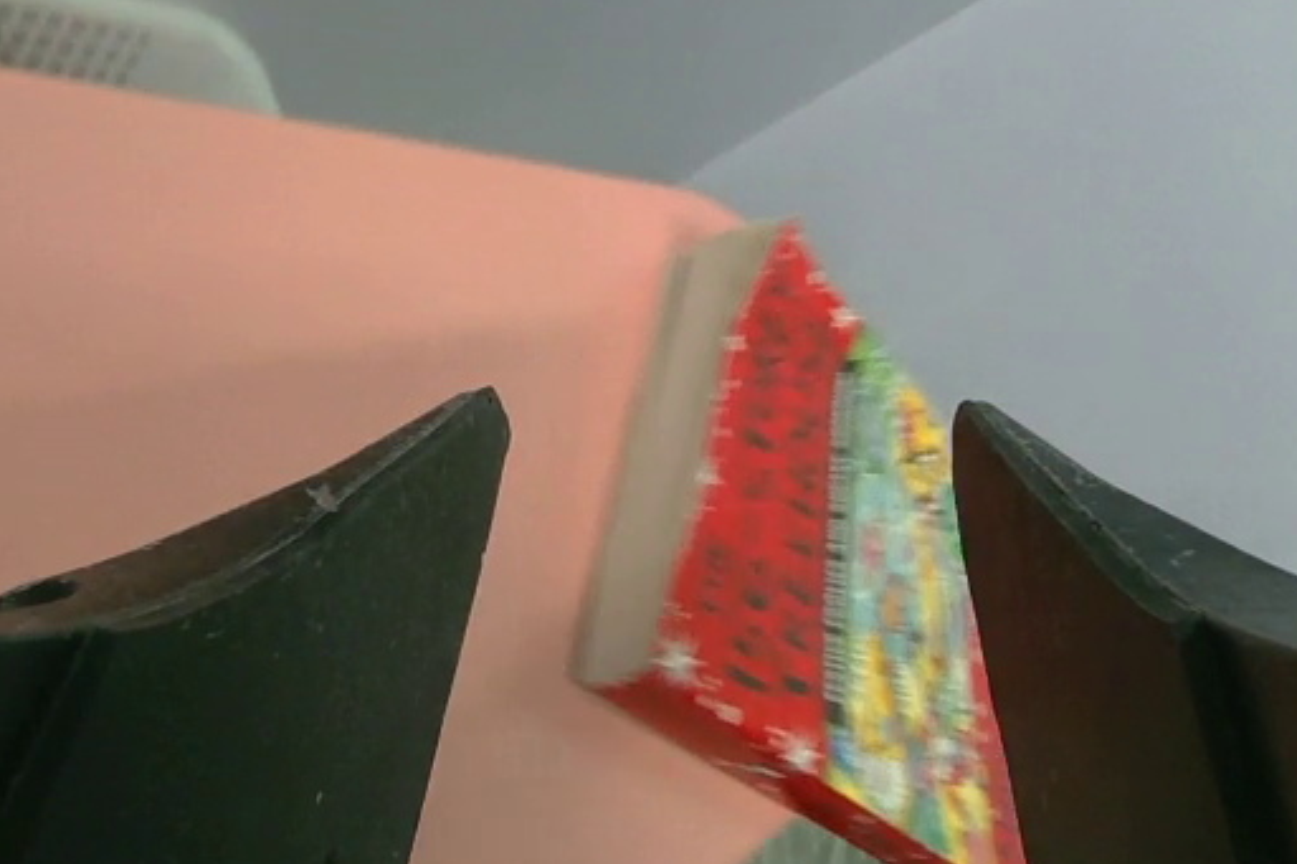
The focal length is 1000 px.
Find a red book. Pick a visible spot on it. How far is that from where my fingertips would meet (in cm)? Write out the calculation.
Where the fingertips would meet: at (722, 415), depth ≈ 14.9 cm
Red book: at (816, 571), depth ≈ 26.0 cm
Ahead = object depth − fingertip depth = 26.0 − 14.9 = 11.1 cm
Right of the fingertips ≈ 2.0 cm
Down from the fingertips ≈ 5.4 cm
Distance = √(ahead² + right² + down²) = √(11.1² + 2.0² + 5.4²) = 12.5 cm
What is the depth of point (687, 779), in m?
0.225
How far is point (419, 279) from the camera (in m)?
0.217
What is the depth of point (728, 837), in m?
0.228
